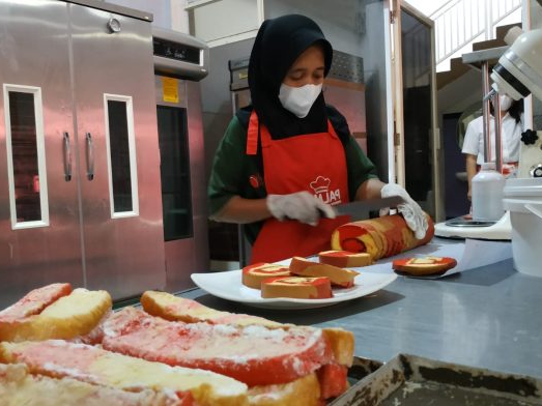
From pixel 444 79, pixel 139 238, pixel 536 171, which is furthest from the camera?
pixel 444 79

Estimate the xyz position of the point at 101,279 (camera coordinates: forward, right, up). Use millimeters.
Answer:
(3106, -1018, -456)

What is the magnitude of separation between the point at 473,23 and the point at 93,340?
8160 millimetres

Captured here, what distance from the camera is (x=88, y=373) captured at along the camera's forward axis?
0.53 meters

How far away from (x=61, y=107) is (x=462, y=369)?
2.75 meters

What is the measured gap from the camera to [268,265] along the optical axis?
128 centimetres

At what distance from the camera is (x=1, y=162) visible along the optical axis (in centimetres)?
264

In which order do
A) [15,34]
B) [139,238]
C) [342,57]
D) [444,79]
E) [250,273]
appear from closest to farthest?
[250,273] < [15,34] < [139,238] < [342,57] < [444,79]

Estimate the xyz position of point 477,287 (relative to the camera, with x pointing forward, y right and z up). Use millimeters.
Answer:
(1219, 483, -198)

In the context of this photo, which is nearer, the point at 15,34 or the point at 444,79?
the point at 15,34

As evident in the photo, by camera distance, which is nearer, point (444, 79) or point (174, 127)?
point (174, 127)

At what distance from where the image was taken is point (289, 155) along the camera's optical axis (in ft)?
7.27

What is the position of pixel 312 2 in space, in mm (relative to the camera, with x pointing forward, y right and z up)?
(4904, 391, 1893)

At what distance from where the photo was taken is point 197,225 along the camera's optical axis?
12.9ft

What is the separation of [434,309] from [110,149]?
256cm

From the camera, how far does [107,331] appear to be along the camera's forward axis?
69 cm

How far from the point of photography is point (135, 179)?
10.9 ft

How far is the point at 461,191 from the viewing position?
25.1 feet

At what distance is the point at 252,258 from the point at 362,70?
297cm

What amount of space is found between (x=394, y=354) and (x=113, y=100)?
283cm

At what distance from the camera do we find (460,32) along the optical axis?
7729 millimetres

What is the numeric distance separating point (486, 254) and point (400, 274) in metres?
0.30

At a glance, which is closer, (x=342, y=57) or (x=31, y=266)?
(x=31, y=266)
